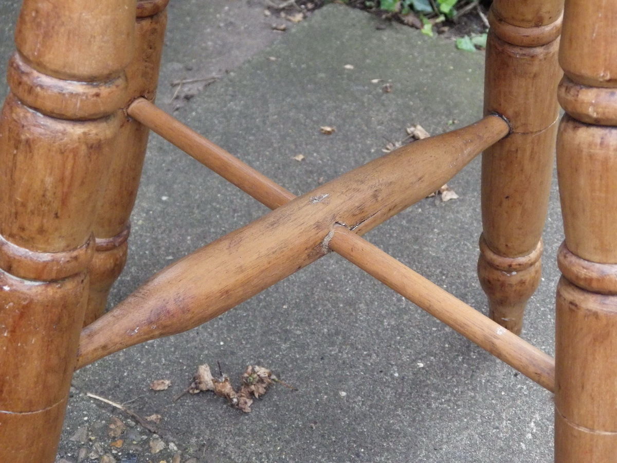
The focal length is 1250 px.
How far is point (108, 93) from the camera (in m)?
0.477
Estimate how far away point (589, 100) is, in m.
0.493
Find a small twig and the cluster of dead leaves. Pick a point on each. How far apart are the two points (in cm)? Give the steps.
Small twig: pixel (127, 411), depth ≈ 69.5 cm
Cluster of dead leaves: pixel (225, 388), depth ≈ 70.2 cm
Difference across the image ≈ 5.5 cm
Depth difference = 70.2 − 69.5 = 0.7 cm
Total distance = √(difference across the image² + depth difference²) = √(5.5² + 0.7²) = 5.5 cm
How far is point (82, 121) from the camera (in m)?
0.479
